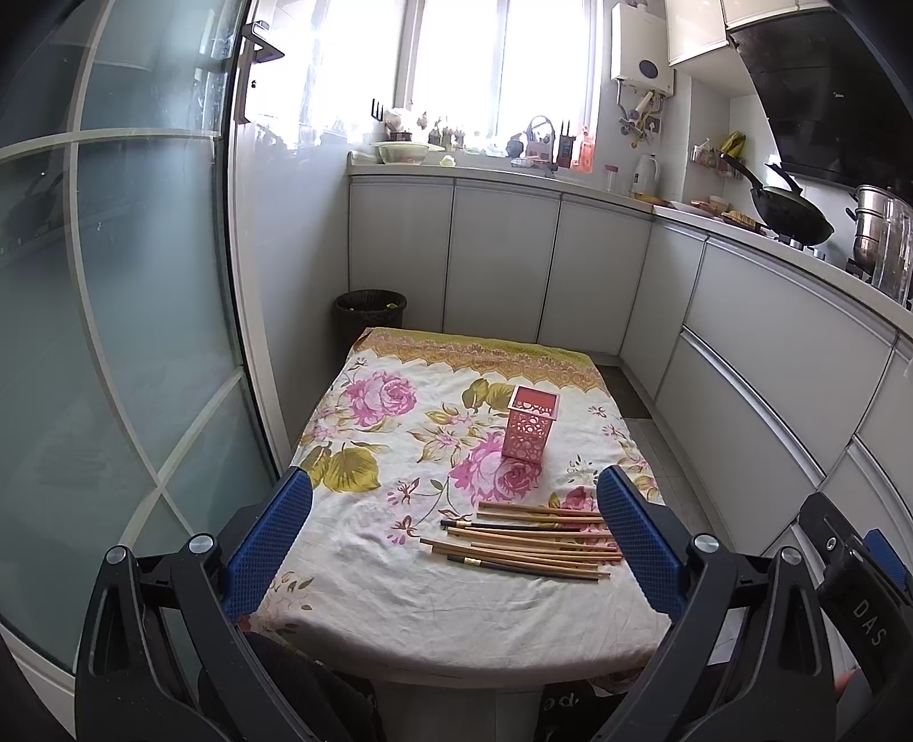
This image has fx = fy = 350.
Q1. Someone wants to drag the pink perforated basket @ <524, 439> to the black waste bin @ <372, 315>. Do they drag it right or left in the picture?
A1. Left.

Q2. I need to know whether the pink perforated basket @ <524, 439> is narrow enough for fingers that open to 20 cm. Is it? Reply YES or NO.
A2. YES.

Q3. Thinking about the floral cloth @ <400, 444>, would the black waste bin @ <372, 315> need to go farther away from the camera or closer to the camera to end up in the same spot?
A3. Closer.

